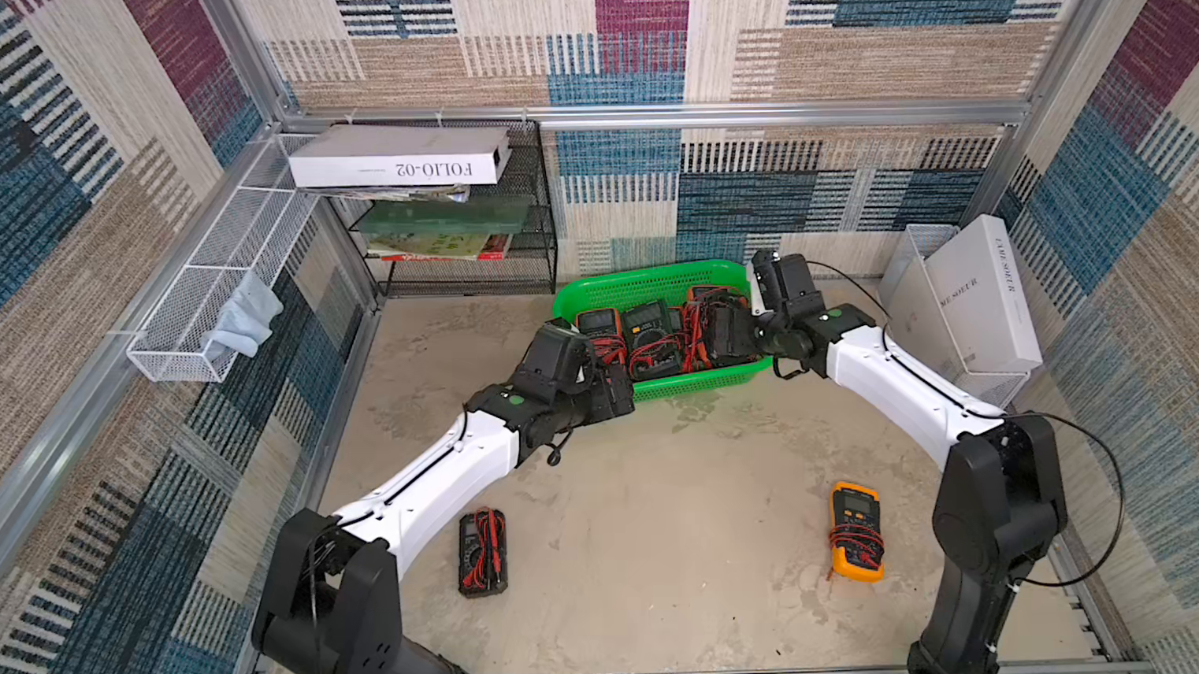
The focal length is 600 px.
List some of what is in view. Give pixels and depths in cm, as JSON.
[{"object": "green multimeter", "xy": [653, 353], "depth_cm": 99.9}, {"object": "white folio box", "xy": [406, 155], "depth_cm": 82.2}, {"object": "black wire shelf", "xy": [499, 237], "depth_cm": 106.6}, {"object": "white box", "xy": [978, 275], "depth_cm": 95.5}, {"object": "green book on shelf", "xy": [421, 215], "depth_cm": 101.0}]
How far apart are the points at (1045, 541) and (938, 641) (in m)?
0.189
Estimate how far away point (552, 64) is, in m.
0.906
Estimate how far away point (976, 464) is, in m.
0.489
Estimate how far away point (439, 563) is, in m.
0.876
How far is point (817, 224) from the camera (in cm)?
116.8
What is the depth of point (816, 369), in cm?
67.8
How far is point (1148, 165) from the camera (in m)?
0.762
